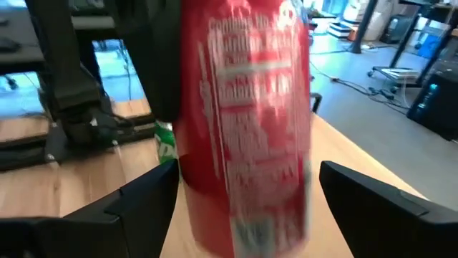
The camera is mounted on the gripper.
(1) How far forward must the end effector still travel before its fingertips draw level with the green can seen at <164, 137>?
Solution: 23.3 centimeters
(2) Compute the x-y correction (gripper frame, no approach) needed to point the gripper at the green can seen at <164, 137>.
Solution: Left 11.6 centimeters, down 8.1 centimeters
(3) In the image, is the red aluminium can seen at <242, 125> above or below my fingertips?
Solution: Above
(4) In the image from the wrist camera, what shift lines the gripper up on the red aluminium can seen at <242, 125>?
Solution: Left 0.7 centimeters, up 2.8 centimeters
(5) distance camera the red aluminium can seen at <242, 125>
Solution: 8.2 centimeters
